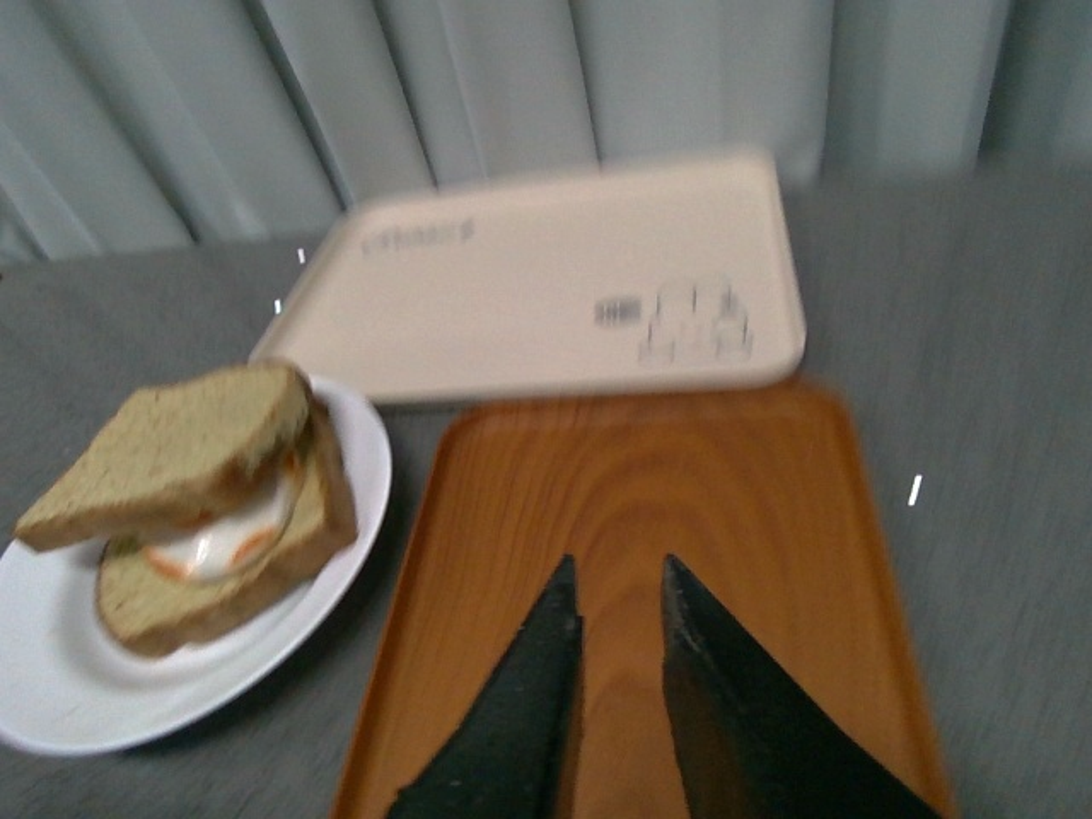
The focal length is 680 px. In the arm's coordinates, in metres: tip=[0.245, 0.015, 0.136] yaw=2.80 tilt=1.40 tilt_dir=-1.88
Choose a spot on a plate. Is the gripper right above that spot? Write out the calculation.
Plate: at (81, 695)
Spot straight below the gripper: below the picture
Offset right in the picture ≈ -0.248 m
Offset up in the picture ≈ 0.084 m
Picture right, in the arm's axes = (cos(yaw), sin(yaw)) = (cos(2.80), sin(2.80)) = (-0.942, 0.335)
Picture up, in the arm's axes = (-sin(yaw), cos(yaw)) = (-0.335, -0.942)
Move = offset right * picture right + offset up * picture up = -0.248 * (-0.942, 0.335) + 0.084 * (-0.335, -0.942) = (0.205, -0.162) m
New position = tip + move = (0.245, 0.015) + (0.205, -0.162) = (0.450, -0.147) m
Length of the move = sqrt(0.205^2 + (-0.162)^2) = 0.261 m
Lined up (within 0.02 m)? 0.261 >= 0.02, so no
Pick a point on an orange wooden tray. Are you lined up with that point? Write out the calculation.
Orange wooden tray: at (744, 485)
Spot straight below the gripper: below the picture
Offset right in the picture ≈ 0.053 m
Offset up in the picture ≈ 0.170 m
Picture right, in the arm's axes = (cos(yaw), sin(yaw)) = (cos(2.80), sin(2.80)) = (-0.942, 0.335)
Picture up, in the arm's axes = (-sin(yaw), cos(yaw)) = (-0.335, -0.942)
Move = offset right * picture right + offset up * picture up = 0.053 * (-0.942, 0.335) + 0.170 * (-0.335, -0.942) = (-0.107, -0.142) m
New position = tip + move = (0.245, 0.015) + (-0.107, -0.142) = (0.138, -0.127) m
Length of the move = sqrt((-0.107)^2 + (-0.142)^2) = 0.178 m
Lined up (within 0.02 m)? 0.178 >= 0.02, so no
